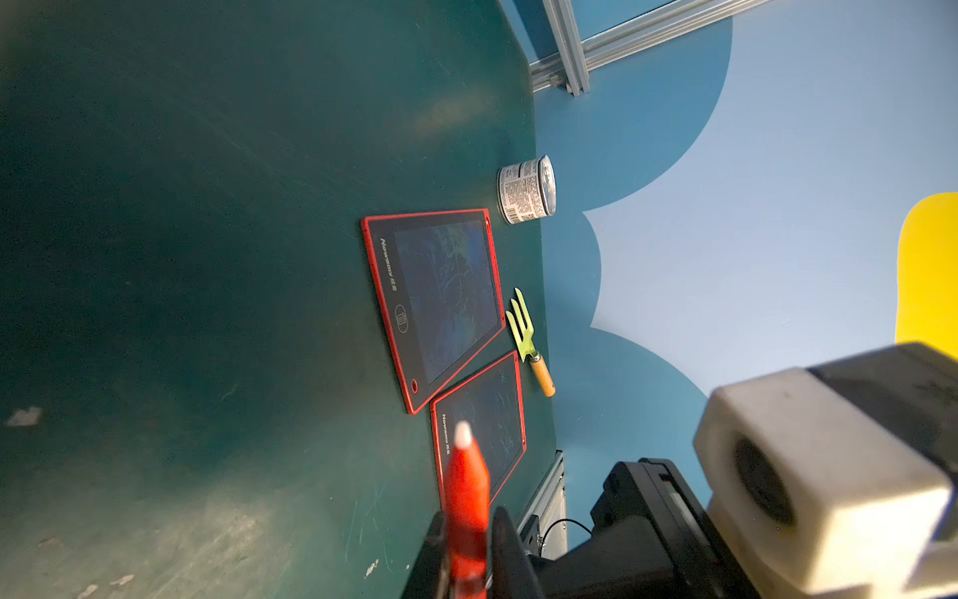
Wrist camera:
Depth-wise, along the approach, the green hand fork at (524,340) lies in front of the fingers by 14.9 in.
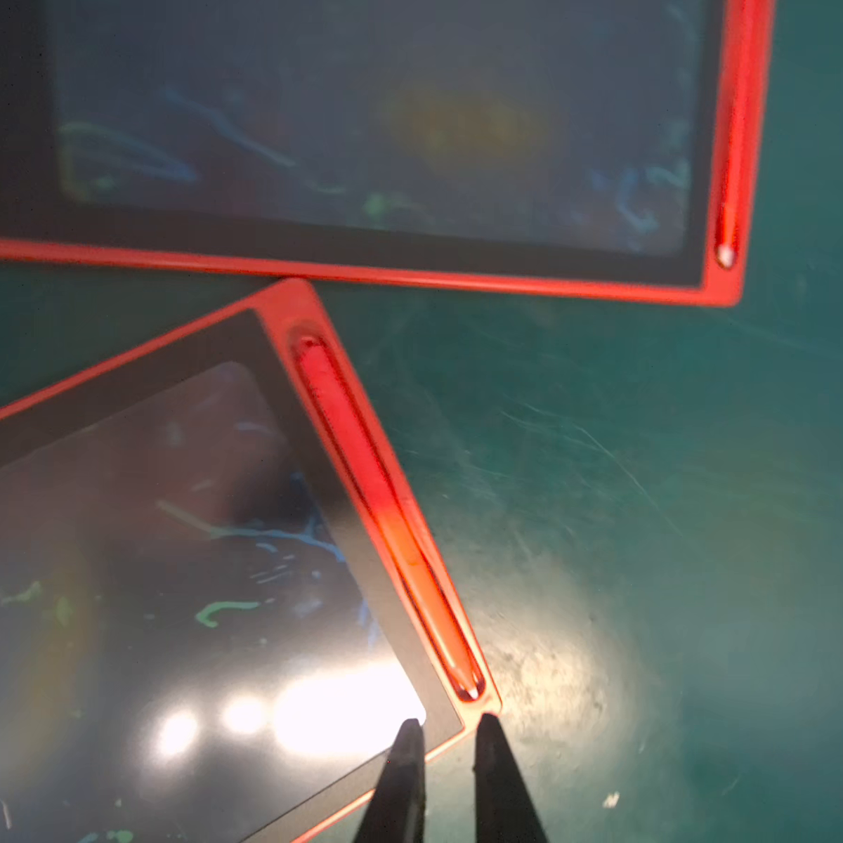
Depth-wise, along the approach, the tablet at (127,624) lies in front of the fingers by 1.2 in.
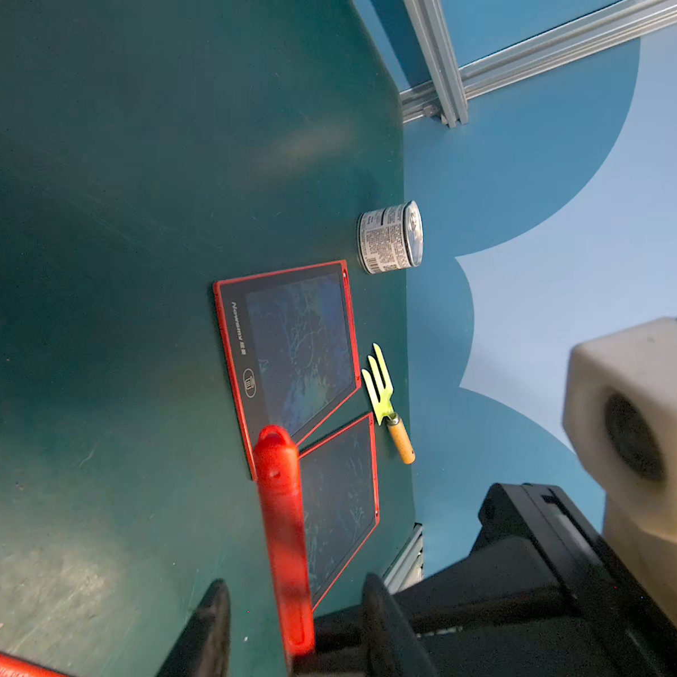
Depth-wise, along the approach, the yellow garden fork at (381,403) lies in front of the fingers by 14.8 in.
